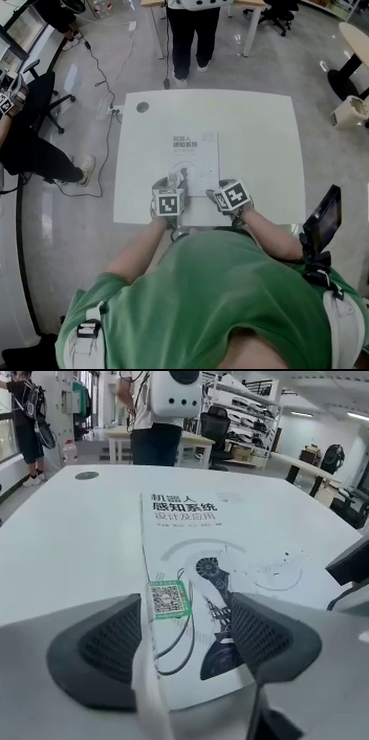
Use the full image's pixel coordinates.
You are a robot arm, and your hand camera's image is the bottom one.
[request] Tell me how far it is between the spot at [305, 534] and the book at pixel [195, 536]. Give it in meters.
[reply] 0.22 meters
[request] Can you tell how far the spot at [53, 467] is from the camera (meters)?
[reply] 1.83 meters
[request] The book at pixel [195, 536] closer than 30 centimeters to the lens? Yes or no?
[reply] Yes
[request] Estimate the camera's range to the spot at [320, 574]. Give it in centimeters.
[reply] 17 centimeters
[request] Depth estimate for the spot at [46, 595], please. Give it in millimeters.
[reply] 124 millimeters
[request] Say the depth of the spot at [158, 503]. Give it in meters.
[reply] 0.23 meters
